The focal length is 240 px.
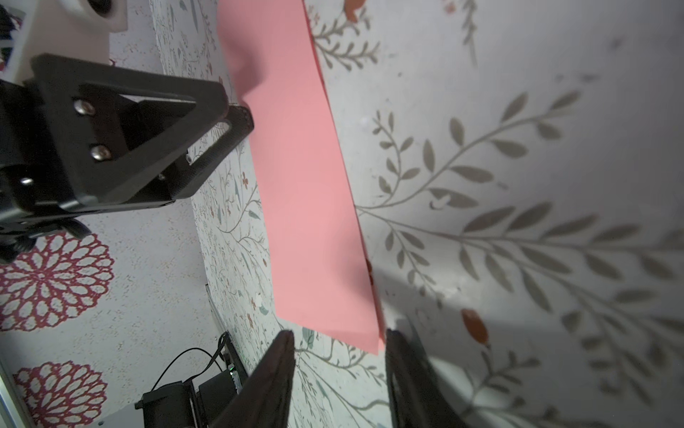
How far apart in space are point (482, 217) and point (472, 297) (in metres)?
0.022

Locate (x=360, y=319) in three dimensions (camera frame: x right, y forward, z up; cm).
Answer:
(0.9, 11.2, -4.9)

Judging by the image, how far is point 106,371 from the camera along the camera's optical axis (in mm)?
552

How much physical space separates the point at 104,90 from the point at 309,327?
167 mm

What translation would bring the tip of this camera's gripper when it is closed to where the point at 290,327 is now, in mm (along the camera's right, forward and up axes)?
(-39, 97, -39)

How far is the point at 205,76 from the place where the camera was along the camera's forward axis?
0.246m

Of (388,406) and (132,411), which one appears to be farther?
(132,411)

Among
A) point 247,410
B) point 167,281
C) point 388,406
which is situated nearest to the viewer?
point 247,410

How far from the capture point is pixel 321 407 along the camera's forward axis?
0.565ft

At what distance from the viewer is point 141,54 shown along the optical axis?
1.687ft

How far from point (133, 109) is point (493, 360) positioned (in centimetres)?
22.8

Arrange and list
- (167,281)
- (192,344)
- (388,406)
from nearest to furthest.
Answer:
(388,406)
(167,281)
(192,344)

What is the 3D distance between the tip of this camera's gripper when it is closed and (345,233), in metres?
0.042

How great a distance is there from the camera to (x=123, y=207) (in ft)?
0.465

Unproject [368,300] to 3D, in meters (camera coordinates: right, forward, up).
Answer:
(0.012, 0.104, -0.038)

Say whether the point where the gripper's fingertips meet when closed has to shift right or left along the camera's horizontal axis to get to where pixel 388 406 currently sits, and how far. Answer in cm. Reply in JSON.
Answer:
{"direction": "right", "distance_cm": 2.3}

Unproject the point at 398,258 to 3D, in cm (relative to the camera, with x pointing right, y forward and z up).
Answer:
(2.1, 8.7, -1.7)

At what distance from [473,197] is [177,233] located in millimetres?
702

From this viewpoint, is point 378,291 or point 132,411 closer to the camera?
point 378,291

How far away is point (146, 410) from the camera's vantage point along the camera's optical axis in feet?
1.066

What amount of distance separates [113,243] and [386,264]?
2.242ft

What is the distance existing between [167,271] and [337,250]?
2.172 ft

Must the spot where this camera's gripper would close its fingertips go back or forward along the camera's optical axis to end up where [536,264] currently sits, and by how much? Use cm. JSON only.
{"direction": "back", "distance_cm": 4.0}

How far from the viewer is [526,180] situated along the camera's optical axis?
0.053 meters

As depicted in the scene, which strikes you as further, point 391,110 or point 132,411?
point 132,411

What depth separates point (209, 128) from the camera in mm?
130

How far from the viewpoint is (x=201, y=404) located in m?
0.367
